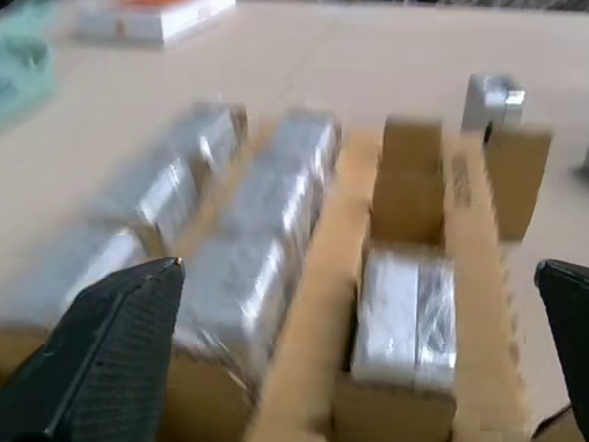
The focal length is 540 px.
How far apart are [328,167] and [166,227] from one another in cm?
6.7

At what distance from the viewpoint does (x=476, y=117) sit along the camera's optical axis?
0.291m

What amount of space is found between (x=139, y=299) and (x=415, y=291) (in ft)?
0.247

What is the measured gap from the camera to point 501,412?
113 millimetres

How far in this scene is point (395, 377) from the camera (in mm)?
111

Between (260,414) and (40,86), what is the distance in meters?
0.348

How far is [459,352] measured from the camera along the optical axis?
5.09 inches

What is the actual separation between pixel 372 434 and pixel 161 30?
18.58 inches

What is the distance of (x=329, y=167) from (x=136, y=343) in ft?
0.464

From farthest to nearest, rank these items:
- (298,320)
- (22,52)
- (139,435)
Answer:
(22,52)
(298,320)
(139,435)

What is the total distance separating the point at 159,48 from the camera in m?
0.513

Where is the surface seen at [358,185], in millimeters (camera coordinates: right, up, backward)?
(24, 13, -205)

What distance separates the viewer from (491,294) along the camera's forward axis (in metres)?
0.148

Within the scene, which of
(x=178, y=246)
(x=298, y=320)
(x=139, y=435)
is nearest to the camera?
(x=139, y=435)

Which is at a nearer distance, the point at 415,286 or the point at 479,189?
the point at 415,286

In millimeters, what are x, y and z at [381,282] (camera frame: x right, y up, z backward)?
(22, -16, -137)

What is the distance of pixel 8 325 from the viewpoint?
0.425 feet

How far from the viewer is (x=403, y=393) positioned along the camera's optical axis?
0.356ft

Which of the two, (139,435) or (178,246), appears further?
(178,246)

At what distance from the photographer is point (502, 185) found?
0.749 feet

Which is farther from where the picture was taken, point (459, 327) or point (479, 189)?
point (479, 189)

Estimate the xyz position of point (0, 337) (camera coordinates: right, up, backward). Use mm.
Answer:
(-72, -29, -132)

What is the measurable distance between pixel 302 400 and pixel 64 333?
0.064m
